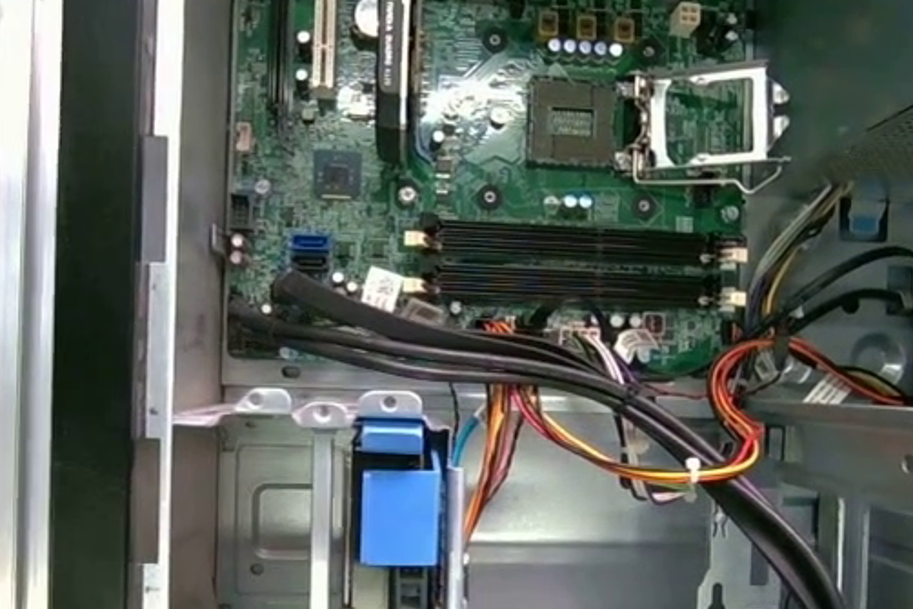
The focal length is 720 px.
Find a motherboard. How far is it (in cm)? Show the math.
Position in the image: (439, 117)
Opposite edges: (232, 141), (692, 159)
Span in the image = sqrt((692 - 232)^2 + (159 - 141)^2) = 460 px
Actual span ≈ 21.6 cm
Distance from the camera = focal length * actual span / span in the image = 720 * 21.6 / 460 = 33.8 cm
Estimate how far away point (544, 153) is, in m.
0.340
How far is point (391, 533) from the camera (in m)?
0.197
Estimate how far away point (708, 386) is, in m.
0.315
